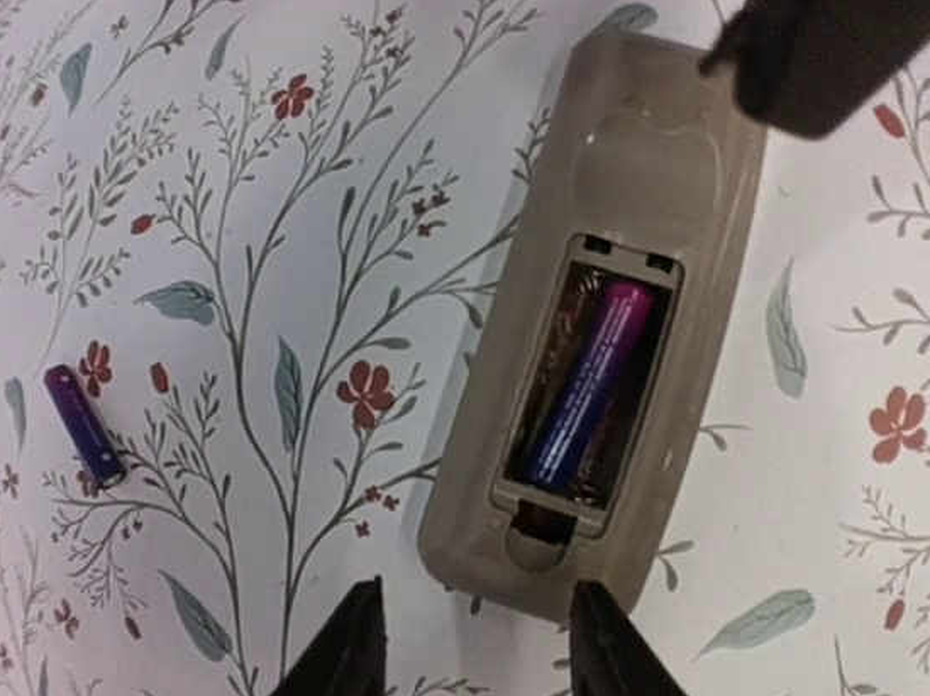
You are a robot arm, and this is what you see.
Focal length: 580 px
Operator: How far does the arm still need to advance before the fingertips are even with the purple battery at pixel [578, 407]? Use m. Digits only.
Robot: 0.029
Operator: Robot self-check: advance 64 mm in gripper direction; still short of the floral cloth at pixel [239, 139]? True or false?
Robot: true
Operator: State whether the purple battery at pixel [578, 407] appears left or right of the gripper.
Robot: right
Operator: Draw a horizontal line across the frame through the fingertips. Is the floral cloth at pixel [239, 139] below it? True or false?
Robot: false
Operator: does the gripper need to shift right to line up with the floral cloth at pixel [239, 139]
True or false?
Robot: false
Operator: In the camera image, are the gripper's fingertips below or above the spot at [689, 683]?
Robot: above
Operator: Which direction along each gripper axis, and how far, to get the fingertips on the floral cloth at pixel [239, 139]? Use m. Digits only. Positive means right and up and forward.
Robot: [-0.071, 0.066, 0.101]
